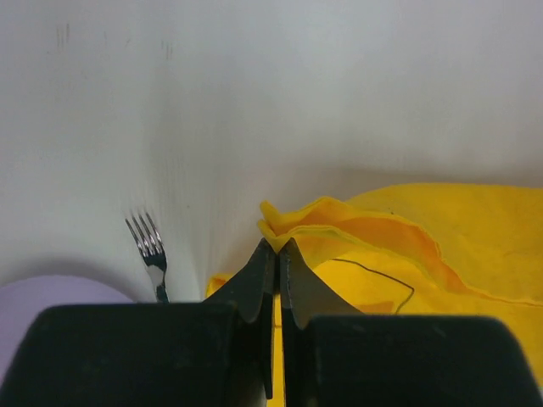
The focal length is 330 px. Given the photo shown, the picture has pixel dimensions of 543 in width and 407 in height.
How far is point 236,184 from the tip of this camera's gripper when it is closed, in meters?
0.182

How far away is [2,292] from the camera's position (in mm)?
314

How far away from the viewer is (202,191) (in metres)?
0.320

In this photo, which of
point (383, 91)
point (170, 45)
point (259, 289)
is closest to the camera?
point (259, 289)

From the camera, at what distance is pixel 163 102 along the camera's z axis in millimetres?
305

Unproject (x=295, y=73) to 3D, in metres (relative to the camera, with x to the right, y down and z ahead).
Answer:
(0.019, -0.124, 0.312)

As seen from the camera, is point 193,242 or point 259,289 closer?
point 259,289

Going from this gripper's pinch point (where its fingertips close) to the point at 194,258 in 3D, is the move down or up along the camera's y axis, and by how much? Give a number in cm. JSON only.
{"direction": "down", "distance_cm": 3.5}

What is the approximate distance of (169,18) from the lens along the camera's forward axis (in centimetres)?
29.6

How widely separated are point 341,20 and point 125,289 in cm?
33.3

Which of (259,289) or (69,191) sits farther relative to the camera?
(69,191)

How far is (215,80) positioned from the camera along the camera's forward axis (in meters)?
0.306

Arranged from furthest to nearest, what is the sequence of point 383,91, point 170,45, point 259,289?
point 383,91 > point 170,45 > point 259,289

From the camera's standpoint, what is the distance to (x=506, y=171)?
0.346 meters

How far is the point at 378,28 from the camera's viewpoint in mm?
314

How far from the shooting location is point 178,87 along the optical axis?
0.999 feet

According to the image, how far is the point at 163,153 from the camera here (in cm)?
31.1

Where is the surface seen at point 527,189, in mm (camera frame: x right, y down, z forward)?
(265, -15, 346)

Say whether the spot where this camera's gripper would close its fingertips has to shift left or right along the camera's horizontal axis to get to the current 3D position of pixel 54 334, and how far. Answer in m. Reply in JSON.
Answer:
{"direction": "left", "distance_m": 0.023}

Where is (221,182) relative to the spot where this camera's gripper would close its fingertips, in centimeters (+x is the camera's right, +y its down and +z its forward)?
(-5.3, -4.0, 17.1)

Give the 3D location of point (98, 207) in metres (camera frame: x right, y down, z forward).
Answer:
(-0.168, 0.003, 0.312)

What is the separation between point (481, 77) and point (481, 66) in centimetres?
1.1

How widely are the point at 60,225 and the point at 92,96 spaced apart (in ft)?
0.408

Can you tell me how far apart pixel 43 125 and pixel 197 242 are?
175 millimetres

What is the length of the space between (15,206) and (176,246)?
152 millimetres

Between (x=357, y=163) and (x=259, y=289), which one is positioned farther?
(x=357, y=163)

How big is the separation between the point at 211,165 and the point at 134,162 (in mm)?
72
